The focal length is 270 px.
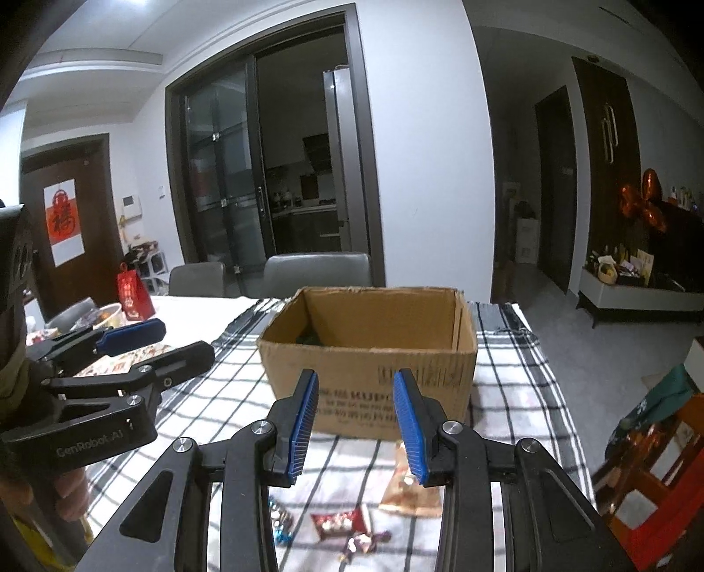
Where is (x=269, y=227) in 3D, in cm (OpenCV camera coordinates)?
(-55.3, -48.3, 162.0)

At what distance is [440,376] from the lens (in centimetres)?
24.0

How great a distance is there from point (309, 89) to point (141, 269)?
2934mm

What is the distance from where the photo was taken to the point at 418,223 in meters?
1.30

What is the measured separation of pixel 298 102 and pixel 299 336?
375.1cm

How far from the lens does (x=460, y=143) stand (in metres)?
1.06

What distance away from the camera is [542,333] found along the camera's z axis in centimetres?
160.8

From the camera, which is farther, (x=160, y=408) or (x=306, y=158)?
(x=306, y=158)

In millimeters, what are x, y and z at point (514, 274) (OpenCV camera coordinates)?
(1756, -320, 2635)

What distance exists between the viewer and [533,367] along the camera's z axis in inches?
15.25

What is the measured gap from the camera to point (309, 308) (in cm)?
40.8

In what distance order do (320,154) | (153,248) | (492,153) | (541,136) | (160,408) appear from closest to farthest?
1. (160,408)
2. (492,153)
3. (153,248)
4. (541,136)
5. (320,154)

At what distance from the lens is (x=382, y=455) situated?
29.2cm

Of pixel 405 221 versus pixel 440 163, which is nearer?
pixel 440 163

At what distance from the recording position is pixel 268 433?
74mm

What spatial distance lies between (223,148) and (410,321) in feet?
5.93

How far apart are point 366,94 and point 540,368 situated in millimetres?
1362

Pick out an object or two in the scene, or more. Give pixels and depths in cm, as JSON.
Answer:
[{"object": "open cardboard box", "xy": [374, 374], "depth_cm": 25.6}, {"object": "dark green packet", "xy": [310, 338], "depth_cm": 41.9}, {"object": "tan packet", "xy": [407, 489], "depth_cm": 22.3}, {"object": "red packet", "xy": [341, 524], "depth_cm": 19.7}]
